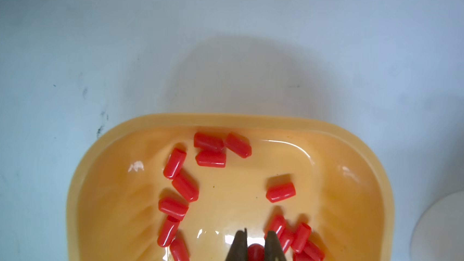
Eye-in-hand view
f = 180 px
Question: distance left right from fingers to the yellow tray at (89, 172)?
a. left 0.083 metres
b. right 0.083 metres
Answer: a.

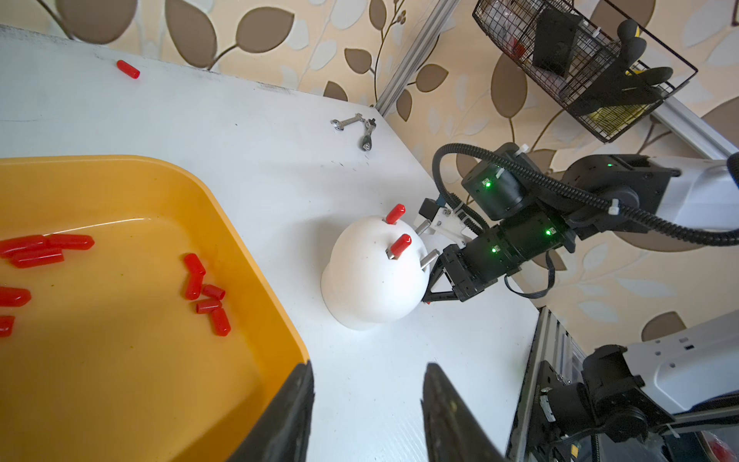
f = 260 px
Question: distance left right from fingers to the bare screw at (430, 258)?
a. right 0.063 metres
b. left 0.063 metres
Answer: a.

